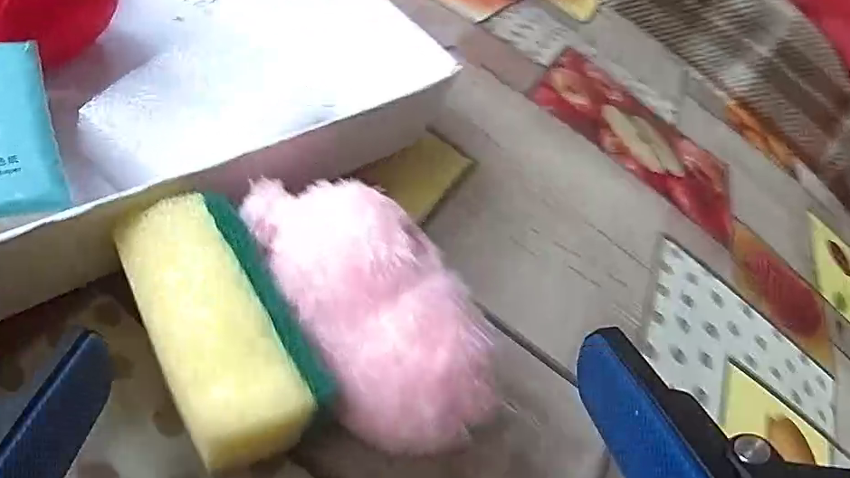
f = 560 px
Prompt: gripper aperture needed for the pink plush toy in millimeters?
Response: 33

Prompt: What distance is there between the pink plush toy seen at (397, 329) and the yellow-green sponge seen at (237, 383) in millimeters?
Response: 34

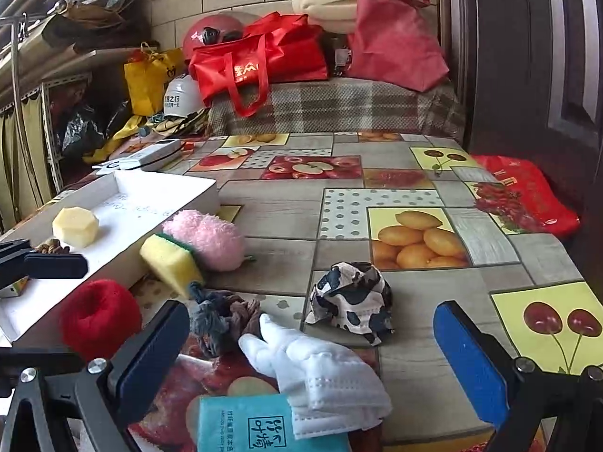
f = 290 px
Prompt: What distance is there between the red ball seen at (101, 315) and the pink plush seen at (215, 240) in millimeters?
Response: 113

